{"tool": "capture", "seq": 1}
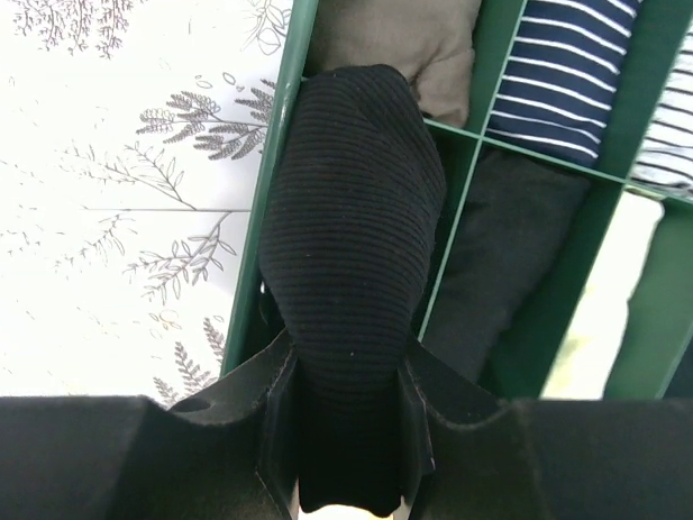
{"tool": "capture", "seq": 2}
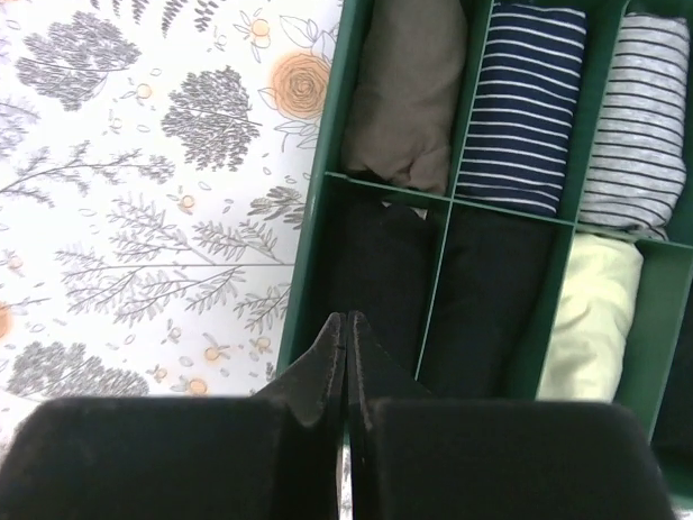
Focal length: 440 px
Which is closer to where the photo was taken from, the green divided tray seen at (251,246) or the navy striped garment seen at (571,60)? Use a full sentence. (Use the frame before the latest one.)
Of the green divided tray seen at (251,246) and the navy striped garment seen at (571,60), the lower depth value goes to the green divided tray.

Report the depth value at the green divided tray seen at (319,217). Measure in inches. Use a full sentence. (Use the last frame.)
Looking through the camera, the green divided tray seen at (319,217) is about 8 inches away.

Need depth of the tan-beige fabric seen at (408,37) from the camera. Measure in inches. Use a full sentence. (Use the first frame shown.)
The distance from the camera to the tan-beige fabric seen at (408,37) is 5 inches.

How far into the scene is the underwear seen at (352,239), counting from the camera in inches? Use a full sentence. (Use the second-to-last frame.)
The underwear seen at (352,239) appears at a camera distance of 4 inches.

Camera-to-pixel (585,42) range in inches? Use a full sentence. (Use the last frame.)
From where the picture was taken, pixel (585,42) is about 9 inches away.

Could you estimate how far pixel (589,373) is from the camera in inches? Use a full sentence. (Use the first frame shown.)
Measured from the camera, pixel (589,373) is 7 inches away.

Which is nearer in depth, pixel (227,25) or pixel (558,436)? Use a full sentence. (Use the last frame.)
Looking at pixel (227,25) and pixel (558,436), the camera sits closer to pixel (558,436).

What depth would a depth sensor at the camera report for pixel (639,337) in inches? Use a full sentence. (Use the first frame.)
The range from the camera to pixel (639,337) is 8 inches.

